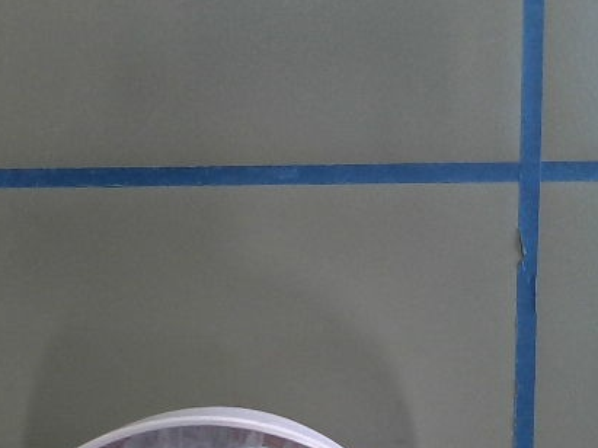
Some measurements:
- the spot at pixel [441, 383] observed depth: 349 millimetres
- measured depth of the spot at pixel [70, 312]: 348 millimetres
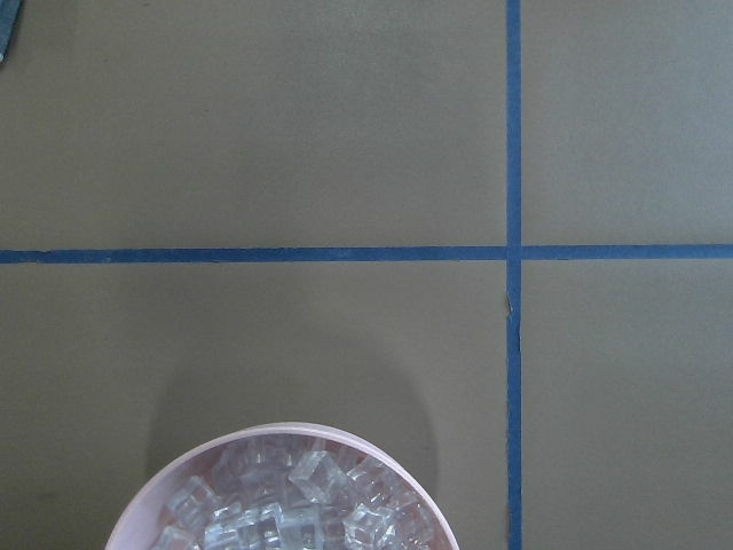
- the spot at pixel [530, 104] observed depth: 379 millimetres
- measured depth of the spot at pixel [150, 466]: 378 millimetres
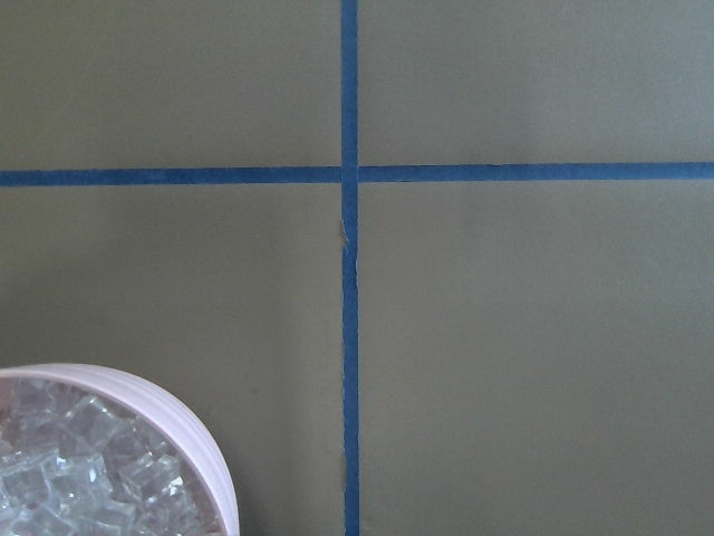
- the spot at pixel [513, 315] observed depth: 328 millimetres
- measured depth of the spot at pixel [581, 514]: 340 millimetres
